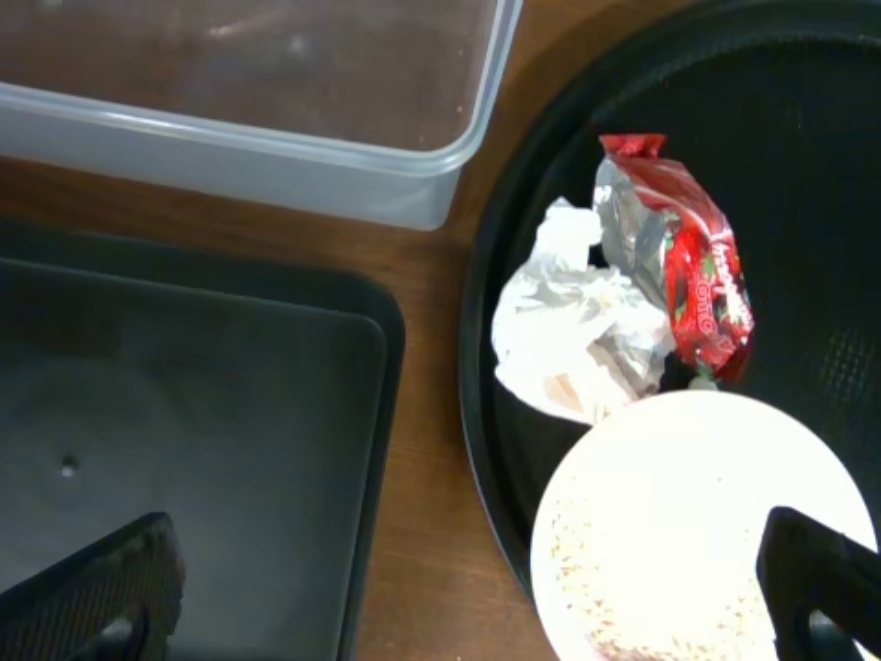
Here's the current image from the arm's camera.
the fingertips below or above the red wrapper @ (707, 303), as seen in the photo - Below
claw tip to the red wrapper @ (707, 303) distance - 17.4 centimeters
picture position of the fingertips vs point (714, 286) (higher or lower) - Lower
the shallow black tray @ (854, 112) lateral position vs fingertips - Right 19.0 centimeters
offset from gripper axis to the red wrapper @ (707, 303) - Right 9.3 centimeters; down 2.2 centimeters
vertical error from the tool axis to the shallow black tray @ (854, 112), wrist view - Up 4.0 centimeters
